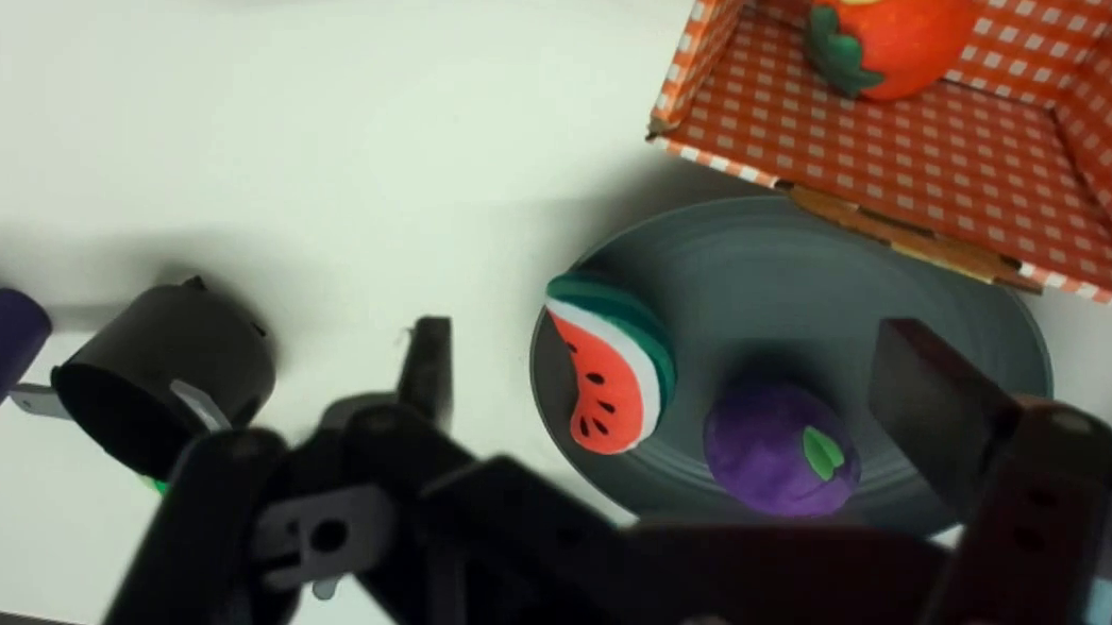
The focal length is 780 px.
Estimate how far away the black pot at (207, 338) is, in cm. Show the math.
Physical span ≈ 12.7 cm
Opposite edges: (97, 443), (250, 309)
Span in the image = √((250 − 97)² + (443 − 309)²) = 203 px
Distance from the camera = focal length × physical span / span in the image = 780 × 12.7 / 203 = 48.8 cm
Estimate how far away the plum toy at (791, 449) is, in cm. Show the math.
Physical span ≈ 7.2 cm
Opposite edges: (703, 445), (855, 452)
Span in the image = √((855 − 703)² + (452 − 445)²) = 152 px
Distance from the camera = focal length × physical span / span in the image = 780 × 7.2 / 152 = 36.9 cm
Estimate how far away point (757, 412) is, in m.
0.38
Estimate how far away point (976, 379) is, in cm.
12.8
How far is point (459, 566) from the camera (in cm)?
9.4
